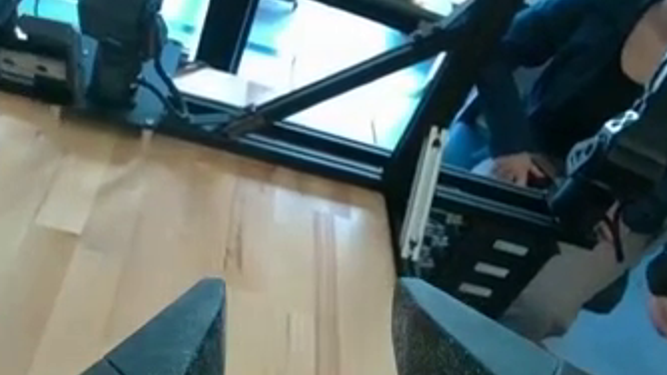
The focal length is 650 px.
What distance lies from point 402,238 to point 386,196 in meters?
0.082

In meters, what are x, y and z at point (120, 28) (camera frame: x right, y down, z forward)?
(-0.226, -0.168, 0.662)

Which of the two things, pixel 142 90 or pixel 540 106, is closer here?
pixel 142 90

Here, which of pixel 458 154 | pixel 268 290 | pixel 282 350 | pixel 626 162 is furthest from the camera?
pixel 458 154

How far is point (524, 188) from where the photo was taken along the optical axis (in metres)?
0.924

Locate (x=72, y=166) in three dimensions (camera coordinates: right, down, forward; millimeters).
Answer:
(-280, -23, 664)

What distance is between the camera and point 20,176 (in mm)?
624

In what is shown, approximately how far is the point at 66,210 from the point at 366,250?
1.081 feet

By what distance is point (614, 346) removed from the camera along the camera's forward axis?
221.4cm

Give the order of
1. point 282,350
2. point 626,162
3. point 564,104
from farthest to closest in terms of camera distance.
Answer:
point 564,104 → point 626,162 → point 282,350

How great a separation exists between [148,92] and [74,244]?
0.803 ft

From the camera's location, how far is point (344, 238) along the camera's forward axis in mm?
742

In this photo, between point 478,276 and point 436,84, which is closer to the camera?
point 436,84

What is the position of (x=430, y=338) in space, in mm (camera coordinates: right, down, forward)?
(13, 21, 90)

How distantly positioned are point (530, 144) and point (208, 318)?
5.025 ft

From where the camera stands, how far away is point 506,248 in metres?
0.886

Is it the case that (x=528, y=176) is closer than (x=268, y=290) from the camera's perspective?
No

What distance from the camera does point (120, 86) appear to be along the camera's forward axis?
0.717 metres

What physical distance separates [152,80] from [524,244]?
521 mm

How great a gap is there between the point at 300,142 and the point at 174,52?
7.86 inches

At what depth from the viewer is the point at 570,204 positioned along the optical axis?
882 mm

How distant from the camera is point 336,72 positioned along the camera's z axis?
730 millimetres

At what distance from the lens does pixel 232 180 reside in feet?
2.448
